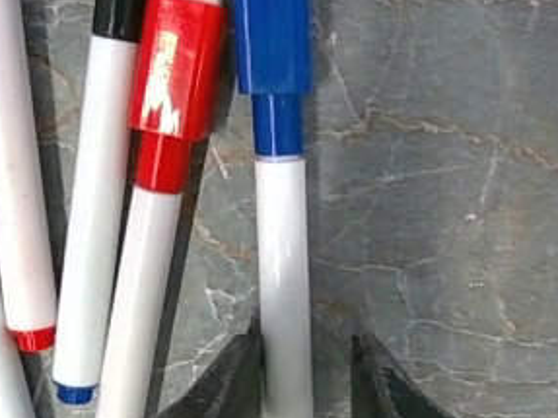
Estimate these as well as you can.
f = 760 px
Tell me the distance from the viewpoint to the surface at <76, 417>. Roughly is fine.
16 cm
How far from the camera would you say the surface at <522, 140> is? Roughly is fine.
14 cm
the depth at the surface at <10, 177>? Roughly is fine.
14 cm
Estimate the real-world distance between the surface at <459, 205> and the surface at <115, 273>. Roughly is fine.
7 cm
